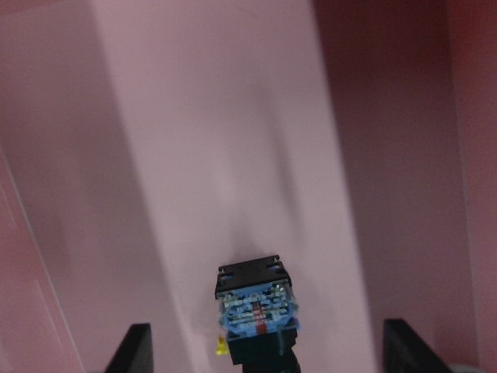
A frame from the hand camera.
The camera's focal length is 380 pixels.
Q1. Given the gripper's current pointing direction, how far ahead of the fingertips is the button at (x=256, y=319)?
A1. ~0.007 metres

